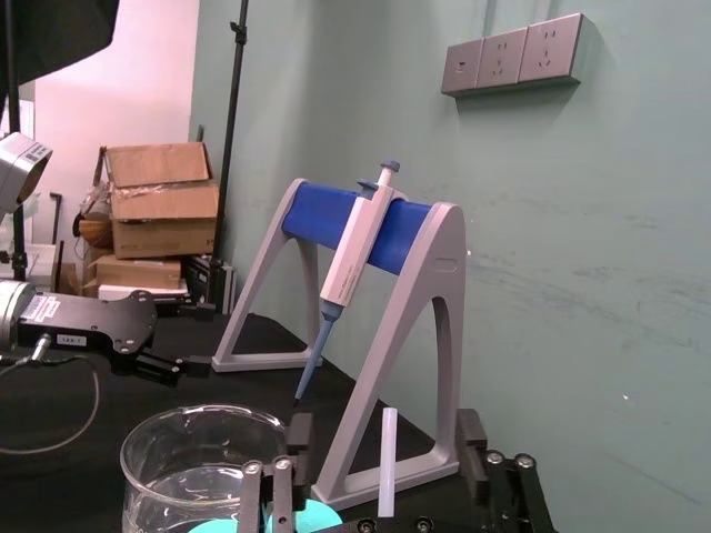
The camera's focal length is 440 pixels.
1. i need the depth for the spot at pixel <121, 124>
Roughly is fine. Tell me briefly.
The distance from the camera to the spot at pixel <121, 124> is 8 ft.
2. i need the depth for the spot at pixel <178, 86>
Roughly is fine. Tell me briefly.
The distance from the camera to the spot at pixel <178, 86> is 8 ft.
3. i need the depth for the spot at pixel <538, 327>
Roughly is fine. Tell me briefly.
The distance from the camera to the spot at pixel <538, 327> is 2 ft.
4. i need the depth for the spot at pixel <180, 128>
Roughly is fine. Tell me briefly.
The distance from the camera to the spot at pixel <180, 128> is 8 ft.
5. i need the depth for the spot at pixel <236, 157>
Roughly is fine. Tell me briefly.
The distance from the camera to the spot at pixel <236, 157> is 6 ft.
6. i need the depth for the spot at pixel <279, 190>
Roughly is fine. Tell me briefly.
The distance from the camera to the spot at pixel <279, 190> is 5 ft.
